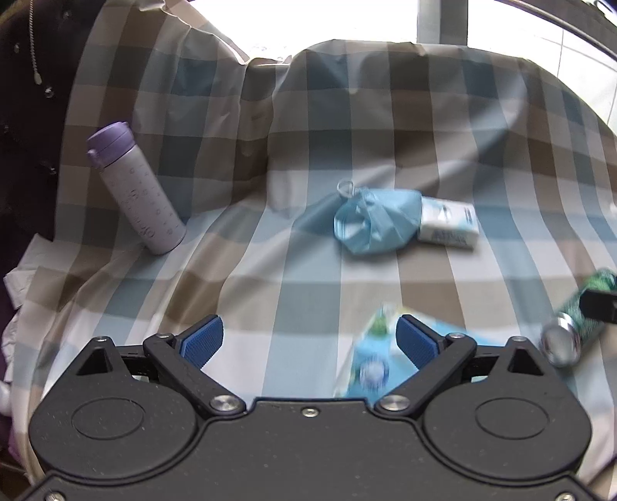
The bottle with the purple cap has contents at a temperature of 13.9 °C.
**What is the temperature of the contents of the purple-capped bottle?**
The contents of the purple-capped bottle are at 13.9 °C.

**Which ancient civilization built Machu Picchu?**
Machu Picchu was built by the Inca.

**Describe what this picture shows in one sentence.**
A black gripper with blue pads is held over a checked cloth with a purple-capped bottle, a shiny blue bundle, a small box, a blue packet and a green and silver cylinder on it.

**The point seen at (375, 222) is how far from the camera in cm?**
29.8

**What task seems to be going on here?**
The gripper seems to be about to pick up or move one of the items on the checked cloth.

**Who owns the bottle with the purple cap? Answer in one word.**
Unknown

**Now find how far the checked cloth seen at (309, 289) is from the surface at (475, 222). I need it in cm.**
20.9

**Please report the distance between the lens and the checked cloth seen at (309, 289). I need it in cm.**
29.2

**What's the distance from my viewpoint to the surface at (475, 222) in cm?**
29.8

